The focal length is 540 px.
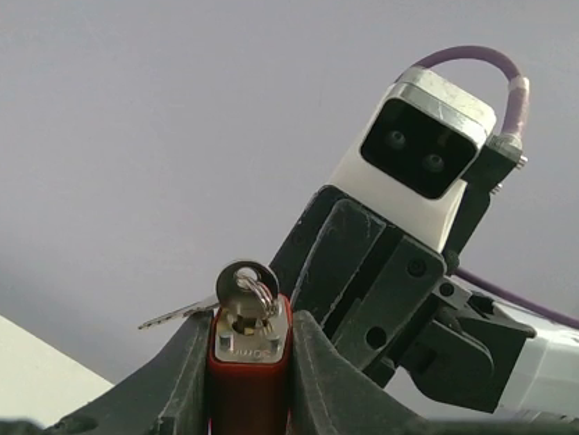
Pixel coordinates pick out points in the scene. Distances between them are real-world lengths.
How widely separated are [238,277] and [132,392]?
0.040m

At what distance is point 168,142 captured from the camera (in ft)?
1.996

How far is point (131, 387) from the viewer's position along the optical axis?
90 millimetres

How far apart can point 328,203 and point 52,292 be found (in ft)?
1.706

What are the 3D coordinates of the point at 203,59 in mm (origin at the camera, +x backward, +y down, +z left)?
(-591, -170, 94)

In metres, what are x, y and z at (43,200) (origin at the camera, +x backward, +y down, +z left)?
(-0.606, -0.019, 0.282)

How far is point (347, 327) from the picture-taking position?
0.199 meters

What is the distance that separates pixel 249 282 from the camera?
121mm

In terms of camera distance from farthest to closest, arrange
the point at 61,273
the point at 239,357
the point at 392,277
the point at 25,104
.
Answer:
the point at 61,273
the point at 25,104
the point at 392,277
the point at 239,357

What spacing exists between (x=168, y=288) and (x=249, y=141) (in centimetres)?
20.2

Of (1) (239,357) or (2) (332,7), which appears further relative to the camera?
(2) (332,7)

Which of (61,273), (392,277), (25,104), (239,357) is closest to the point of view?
(239,357)

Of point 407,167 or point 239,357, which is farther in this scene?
point 407,167

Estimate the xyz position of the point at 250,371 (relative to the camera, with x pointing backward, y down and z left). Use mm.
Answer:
(-111, 32, 8)

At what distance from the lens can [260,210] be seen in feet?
2.096

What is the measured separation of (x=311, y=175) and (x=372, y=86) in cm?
11.9

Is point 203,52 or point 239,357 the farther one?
point 203,52

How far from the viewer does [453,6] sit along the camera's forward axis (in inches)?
23.79

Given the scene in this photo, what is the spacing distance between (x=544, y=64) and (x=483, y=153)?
0.492 metres

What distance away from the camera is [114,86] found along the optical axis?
587mm

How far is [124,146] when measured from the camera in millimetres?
603

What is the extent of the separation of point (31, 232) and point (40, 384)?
0.601 feet

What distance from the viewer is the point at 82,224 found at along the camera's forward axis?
61.7 centimetres
